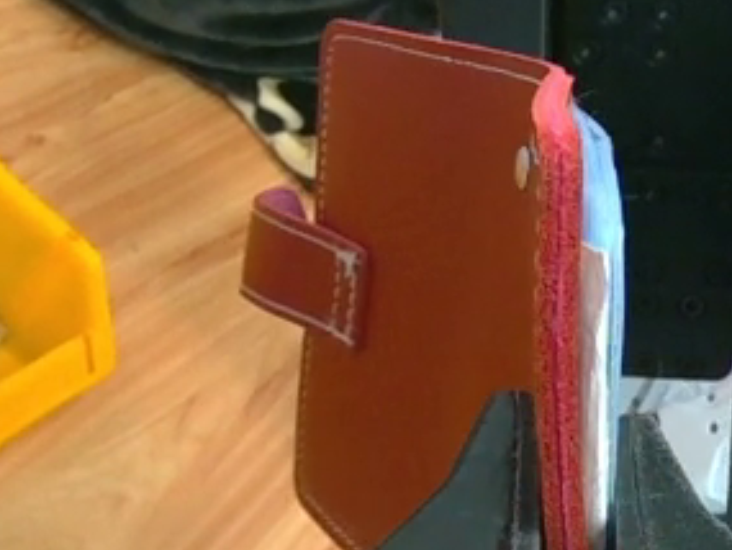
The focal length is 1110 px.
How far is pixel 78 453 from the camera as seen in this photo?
1.980 ft

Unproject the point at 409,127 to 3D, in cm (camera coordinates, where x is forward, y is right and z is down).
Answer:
(15.7, 0.7, -2.1)

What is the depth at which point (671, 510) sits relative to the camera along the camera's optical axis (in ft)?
0.33

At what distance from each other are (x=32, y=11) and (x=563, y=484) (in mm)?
746

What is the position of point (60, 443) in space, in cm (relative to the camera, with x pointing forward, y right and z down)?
(60.3, -15.1, 8.6)

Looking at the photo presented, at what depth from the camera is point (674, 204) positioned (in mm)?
219

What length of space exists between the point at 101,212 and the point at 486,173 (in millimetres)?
594

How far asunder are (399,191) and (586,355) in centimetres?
5.8

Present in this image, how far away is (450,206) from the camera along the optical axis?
15.1 centimetres

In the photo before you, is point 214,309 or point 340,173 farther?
point 214,309

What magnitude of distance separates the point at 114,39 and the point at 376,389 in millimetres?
689

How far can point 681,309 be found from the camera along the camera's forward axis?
0.23 meters

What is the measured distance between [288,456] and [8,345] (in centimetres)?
16.5

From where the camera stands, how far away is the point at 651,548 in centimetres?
9.1

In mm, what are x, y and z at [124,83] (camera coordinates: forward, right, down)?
(793, -157, -128)

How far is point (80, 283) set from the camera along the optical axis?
0.58 metres

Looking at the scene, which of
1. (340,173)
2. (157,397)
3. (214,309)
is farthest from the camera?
(214,309)

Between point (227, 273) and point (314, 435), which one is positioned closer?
point (314, 435)

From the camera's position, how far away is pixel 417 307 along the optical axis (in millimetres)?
160

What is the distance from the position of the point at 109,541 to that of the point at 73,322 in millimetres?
110

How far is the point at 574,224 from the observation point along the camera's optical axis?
108 millimetres

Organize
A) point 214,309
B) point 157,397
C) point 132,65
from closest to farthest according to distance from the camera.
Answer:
point 157,397, point 214,309, point 132,65
